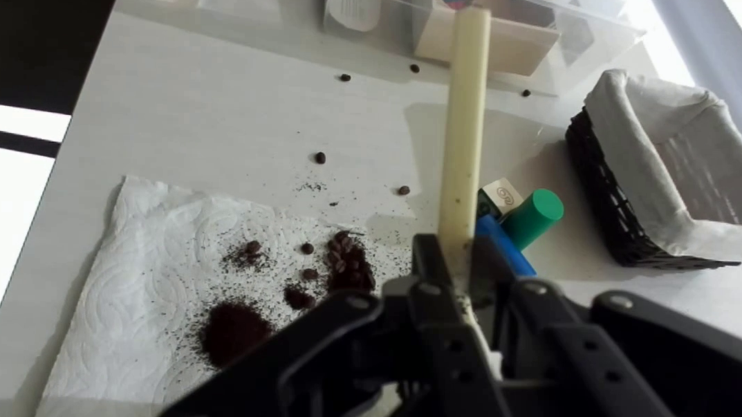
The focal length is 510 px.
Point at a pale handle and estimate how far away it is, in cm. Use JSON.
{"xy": [465, 128], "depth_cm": 15.8}
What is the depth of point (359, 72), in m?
0.49
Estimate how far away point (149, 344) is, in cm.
30.1
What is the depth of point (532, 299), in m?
0.12
